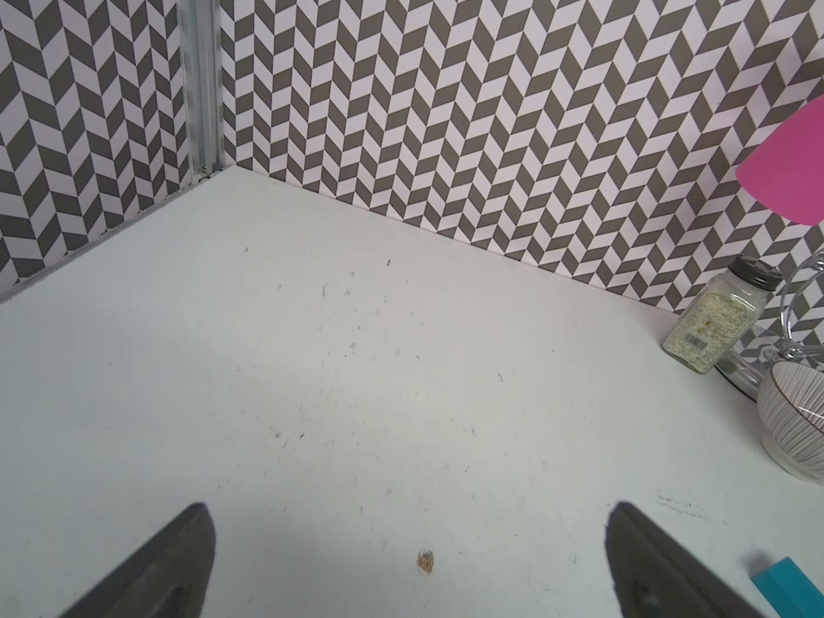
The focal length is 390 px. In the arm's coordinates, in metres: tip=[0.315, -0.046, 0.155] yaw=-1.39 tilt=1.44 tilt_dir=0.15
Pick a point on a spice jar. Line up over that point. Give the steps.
Spice jar: pixel (733, 300)
Going straight down, the gripper lands: below the image
Offset right in the image ≈ 0.344 m
Offset up in the image ≈ 0.268 m
Image right, in the arm's axes = (cos(yaw), sin(yaw)) = (cos(-1.39), sin(-1.39)) = (0.180, -0.984)
Image up, in the arm's axes = (-sin(yaw), cos(yaw)) = (0.984, 0.180)
Move = offset right · image right + offset up · image up = 0.344 · (0.180, -0.984) + 0.268 · (0.984, 0.180) = (0.326, -0.290) m
New position = tip + move = (0.315, -0.046) + (0.326, -0.290) = (0.641, -0.336) m
Distance to move = √(0.326² + (-0.290)²) = 0.436 m
Lined up to begin with (within 0.02 m)? 0.436 ≥ 0.02, so no
